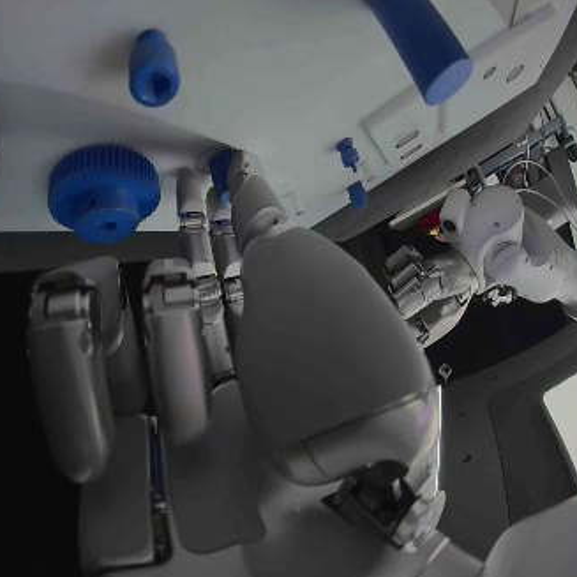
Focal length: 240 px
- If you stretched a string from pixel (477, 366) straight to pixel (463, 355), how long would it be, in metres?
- 0.26 m.
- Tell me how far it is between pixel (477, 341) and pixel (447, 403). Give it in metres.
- 0.84 m.
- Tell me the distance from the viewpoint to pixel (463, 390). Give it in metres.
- 2.55 m.
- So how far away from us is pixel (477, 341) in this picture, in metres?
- 2.71 m.
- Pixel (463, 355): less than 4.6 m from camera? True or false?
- True.
